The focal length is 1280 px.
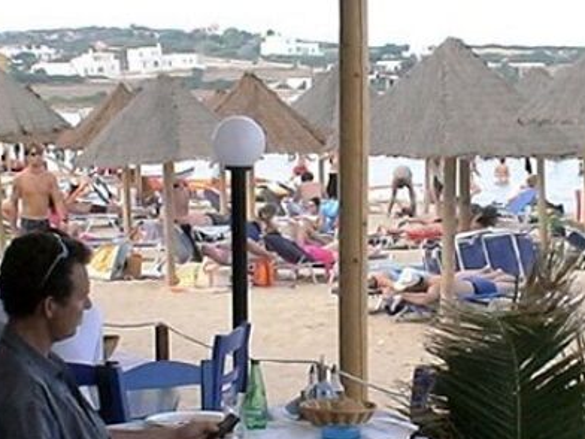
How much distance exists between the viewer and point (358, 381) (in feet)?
13.7

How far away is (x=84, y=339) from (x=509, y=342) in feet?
5.52

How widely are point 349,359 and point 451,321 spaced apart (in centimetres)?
187

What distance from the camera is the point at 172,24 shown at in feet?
95.1

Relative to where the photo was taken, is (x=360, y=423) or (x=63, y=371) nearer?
(x=63, y=371)

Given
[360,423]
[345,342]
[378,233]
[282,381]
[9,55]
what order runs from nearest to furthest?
1. [360,423]
2. [345,342]
3. [282,381]
4. [378,233]
5. [9,55]

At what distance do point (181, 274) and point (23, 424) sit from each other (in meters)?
9.78

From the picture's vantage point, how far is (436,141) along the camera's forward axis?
1036 centimetres

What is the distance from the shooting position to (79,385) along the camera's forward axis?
10.9ft

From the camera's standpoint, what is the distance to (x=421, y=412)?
9.35ft

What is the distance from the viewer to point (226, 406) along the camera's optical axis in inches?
145

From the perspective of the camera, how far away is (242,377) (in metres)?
3.96

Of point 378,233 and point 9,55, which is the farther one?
point 9,55

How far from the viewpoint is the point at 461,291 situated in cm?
930

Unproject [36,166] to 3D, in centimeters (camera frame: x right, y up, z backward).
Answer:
(-251, 52, -1261)

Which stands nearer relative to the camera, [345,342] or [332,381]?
[332,381]

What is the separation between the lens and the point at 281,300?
36.0ft

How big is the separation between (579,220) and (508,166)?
17.5 metres

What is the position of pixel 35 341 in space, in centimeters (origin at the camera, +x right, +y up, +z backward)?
(-49, -23, -243)

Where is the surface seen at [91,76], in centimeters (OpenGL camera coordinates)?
(-386, 274, -2469)

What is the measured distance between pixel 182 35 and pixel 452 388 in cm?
2418

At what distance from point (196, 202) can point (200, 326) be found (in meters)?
12.8

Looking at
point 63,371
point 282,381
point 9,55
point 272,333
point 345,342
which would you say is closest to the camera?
point 63,371
